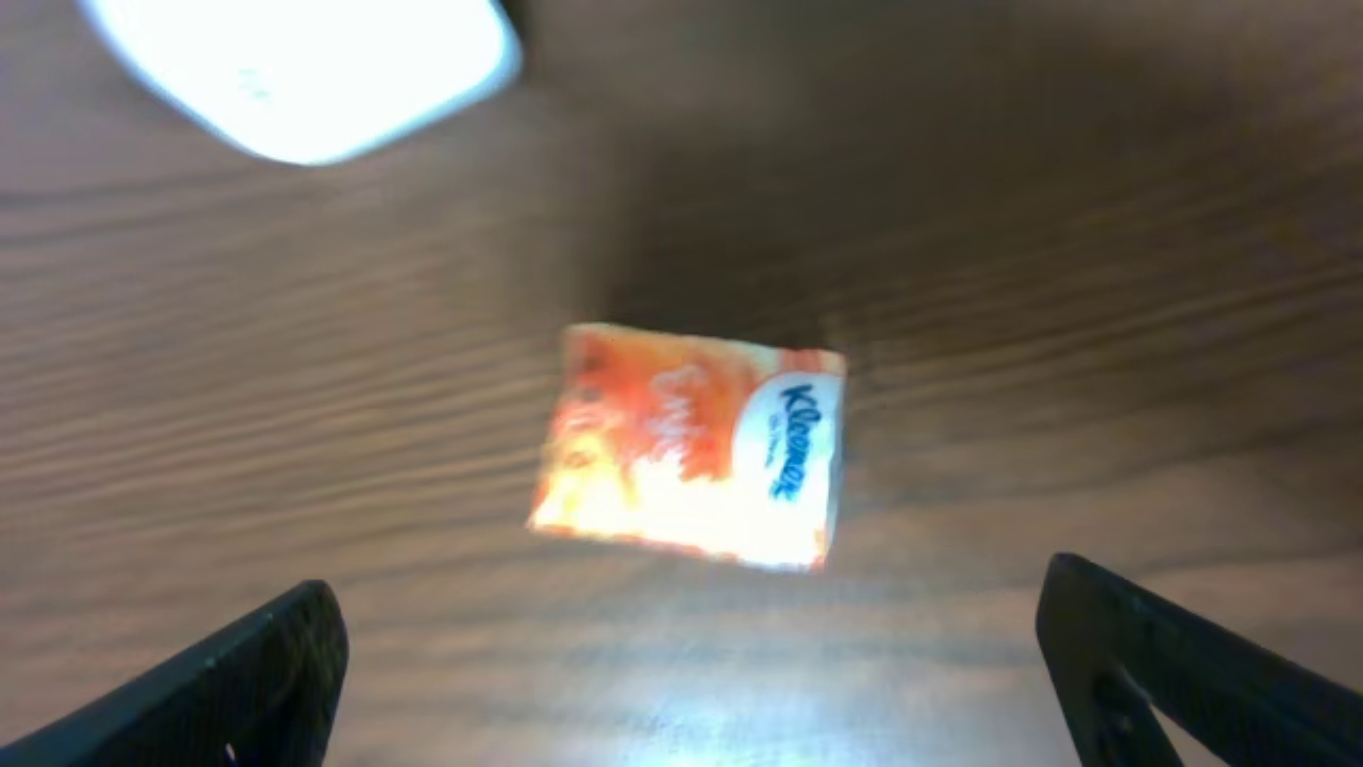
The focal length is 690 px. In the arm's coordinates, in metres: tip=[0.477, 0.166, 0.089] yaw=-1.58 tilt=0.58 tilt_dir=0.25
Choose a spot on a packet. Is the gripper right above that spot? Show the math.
Packet: at (693, 444)
Going straight down, the gripper lands at: (734, 555)
Error right in the image ≈ -0.006 m
Error up in the image ≈ 0.028 m
Image right, in the arm's axes = (cos(yaw), sin(yaw)) = (cos(-1.58), sin(-1.58)) = (-0.009, -1.000)
Image up, in the arm's axes = (-sin(yaw), cos(yaw)) = (1.000, -0.009)
Move = error right × image right + error up × image up = -0.006 × (-0.009, -1.000) + 0.028 × (1.000, -0.009) = (0.028, 0.006) m
Target = tip + move = (0.477, 0.166) + (0.028, 0.006) = (0.505, 0.172) m
Distance to move = √(0.028² + 0.006²) = 0.029 m
Lined up (within 0.02 m)? 0.029 ≥ 0.02, so no
